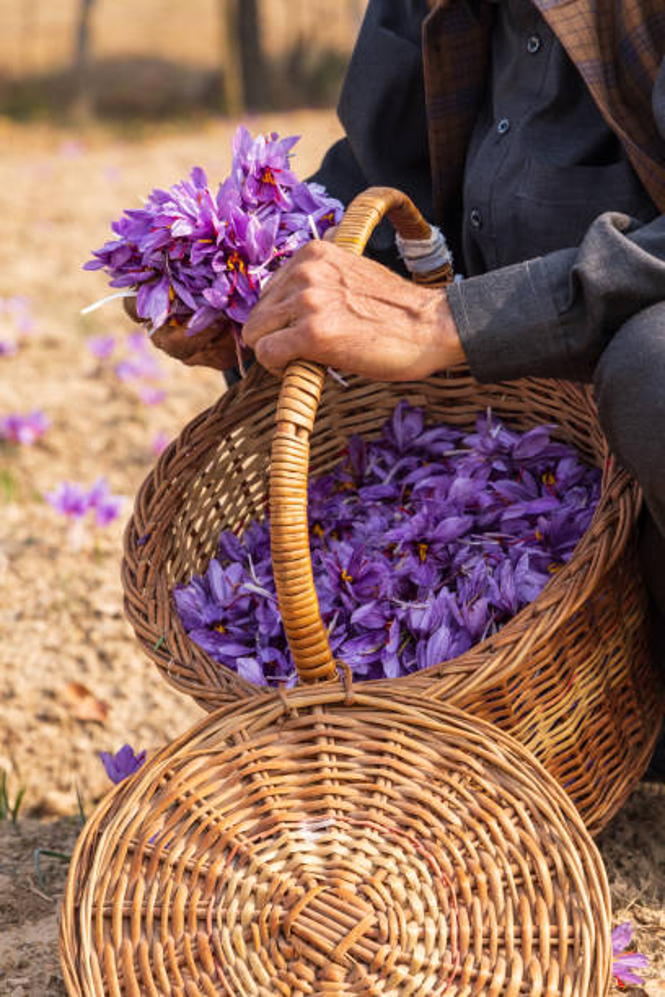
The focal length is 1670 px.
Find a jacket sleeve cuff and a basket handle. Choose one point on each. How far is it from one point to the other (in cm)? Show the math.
Jacket sleeve cuff: at (514, 321), depth ≈ 105.3 cm
Basket handle: at (295, 452), depth ≈ 100.2 cm
Offset in the image plane ≈ 16.1 cm
Depth offset = 105.3 − 100.2 = 5.1 cm
Straight-line distance = √(offset in the image plane² + depth offset²) = √(16.1² + 5.1²) = 16.9 cm
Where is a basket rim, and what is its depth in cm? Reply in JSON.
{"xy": [507, 639], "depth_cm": 100.4}
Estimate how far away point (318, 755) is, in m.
1.00
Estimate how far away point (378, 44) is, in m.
1.32
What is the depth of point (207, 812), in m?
0.99
